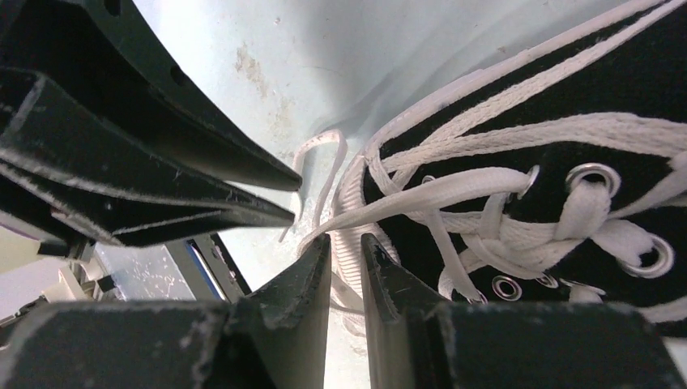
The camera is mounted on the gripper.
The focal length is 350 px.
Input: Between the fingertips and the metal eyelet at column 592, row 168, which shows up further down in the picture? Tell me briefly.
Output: In the picture, the fingertips appear further down.
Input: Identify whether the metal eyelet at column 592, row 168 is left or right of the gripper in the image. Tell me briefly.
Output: Right, judging by the image.
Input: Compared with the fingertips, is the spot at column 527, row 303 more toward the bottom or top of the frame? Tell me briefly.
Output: The spot at column 527, row 303 is closer to the bottom edge than the fingertips.
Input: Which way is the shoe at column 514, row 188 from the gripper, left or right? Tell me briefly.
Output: Right, no doubt.
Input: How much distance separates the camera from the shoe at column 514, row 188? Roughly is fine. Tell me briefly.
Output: 78 millimetres from the camera.
